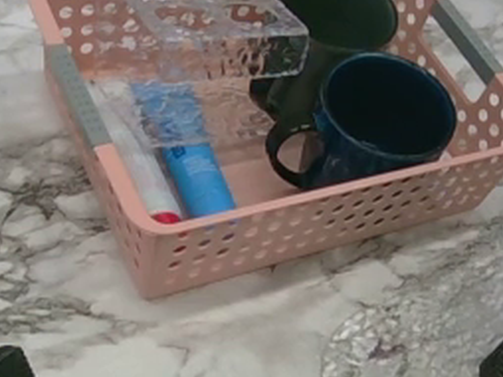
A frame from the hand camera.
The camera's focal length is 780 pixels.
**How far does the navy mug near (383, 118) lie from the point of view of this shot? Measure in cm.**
Maybe 53.6 centimetres.

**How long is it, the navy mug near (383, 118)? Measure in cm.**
Estimated 12.3 centimetres.

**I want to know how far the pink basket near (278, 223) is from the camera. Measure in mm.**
The camera is 449 millimetres from the pink basket near (278, 223).

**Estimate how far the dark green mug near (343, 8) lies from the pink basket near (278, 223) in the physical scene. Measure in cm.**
They're about 20.0 centimetres apart.

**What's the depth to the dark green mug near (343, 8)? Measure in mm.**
About 560 millimetres from the camera.

